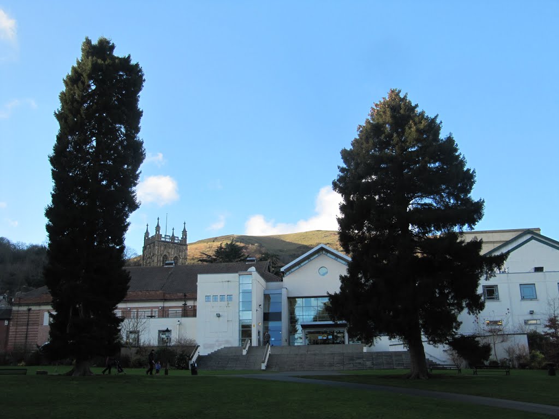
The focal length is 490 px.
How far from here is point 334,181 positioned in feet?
82.3

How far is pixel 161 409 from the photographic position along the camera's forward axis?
39.6 ft

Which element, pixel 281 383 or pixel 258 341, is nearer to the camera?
pixel 281 383

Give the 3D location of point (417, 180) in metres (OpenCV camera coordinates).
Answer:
(6.46, -1.37, 22.80)

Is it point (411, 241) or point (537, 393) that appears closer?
point (537, 393)

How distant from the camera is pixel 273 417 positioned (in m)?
11.1

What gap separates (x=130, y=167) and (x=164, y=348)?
1886cm

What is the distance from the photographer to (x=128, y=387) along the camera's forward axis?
17.1 metres

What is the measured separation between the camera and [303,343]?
48875 mm

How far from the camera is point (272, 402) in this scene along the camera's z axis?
13.5 meters

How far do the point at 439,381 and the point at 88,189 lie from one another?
18.1 meters

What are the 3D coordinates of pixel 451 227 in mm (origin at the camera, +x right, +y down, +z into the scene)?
(7943, 818, 22422)

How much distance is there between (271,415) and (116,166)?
1631 cm

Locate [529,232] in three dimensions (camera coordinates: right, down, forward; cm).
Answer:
(2252, 204, 4384)

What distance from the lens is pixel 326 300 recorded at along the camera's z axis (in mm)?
49906

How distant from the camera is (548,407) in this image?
13.1 metres

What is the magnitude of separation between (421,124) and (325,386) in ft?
41.6

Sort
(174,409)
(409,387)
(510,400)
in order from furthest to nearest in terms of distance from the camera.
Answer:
(409,387) > (510,400) > (174,409)

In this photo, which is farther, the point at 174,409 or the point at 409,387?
the point at 409,387

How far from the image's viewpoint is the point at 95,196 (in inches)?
917

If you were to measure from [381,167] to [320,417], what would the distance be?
14.5 meters

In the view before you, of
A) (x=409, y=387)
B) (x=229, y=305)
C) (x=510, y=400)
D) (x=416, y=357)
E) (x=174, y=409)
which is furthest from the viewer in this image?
(x=229, y=305)

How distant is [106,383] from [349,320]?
34.7 feet
